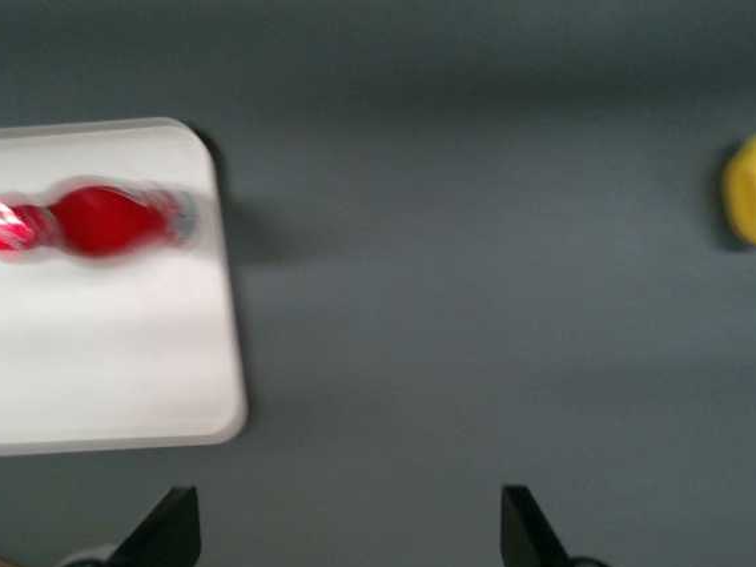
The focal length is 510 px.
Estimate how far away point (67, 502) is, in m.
0.473
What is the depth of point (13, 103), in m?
0.396
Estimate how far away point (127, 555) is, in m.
0.108
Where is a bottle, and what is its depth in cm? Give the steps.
Location: (99, 220)
Edge pixels: (83, 187), (83, 256)
Span in the image = 256 - 187 = 69 px
Actual span ~ 4.1 cm
Depth = focal length * actual span / span in the image = 510 * 4.1 / 69 = 30.3 cm
